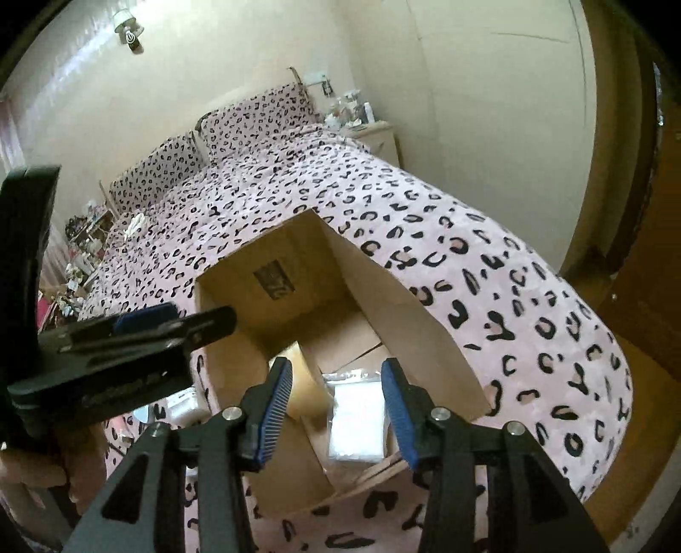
Assess if the point at (462, 288) is at a larger distance from the camera than the point at (490, 396). Answer: yep
I'd like the distance from the camera to the point at (347, 266). In centimeters, please. Answer: approx. 26.7 centimetres
the point at (286, 503) or the point at (374, 141) nearer to camera Answer: the point at (286, 503)
From the camera, how far is the point at (293, 482), in centimeters? Answer: approx. 17.0 centimetres
Where along the depth axis is the point at (388, 318), counting from the camera, in centimeters? Answer: approx. 23.7 centimetres
